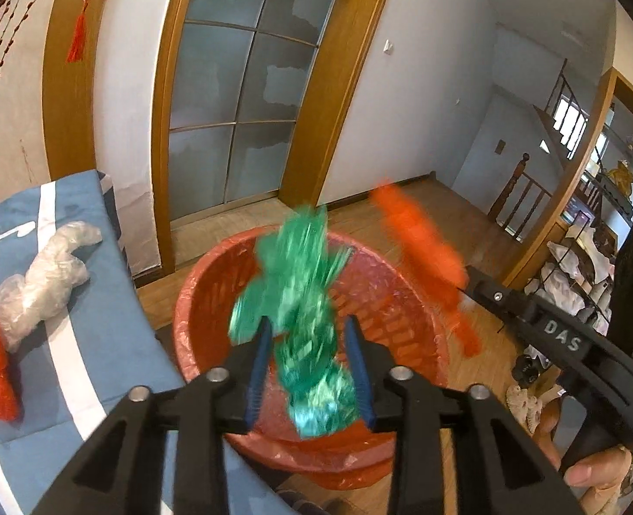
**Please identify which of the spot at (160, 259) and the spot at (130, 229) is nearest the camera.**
spot at (130, 229)

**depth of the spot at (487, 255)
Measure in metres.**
2.296

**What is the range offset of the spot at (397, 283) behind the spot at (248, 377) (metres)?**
0.253

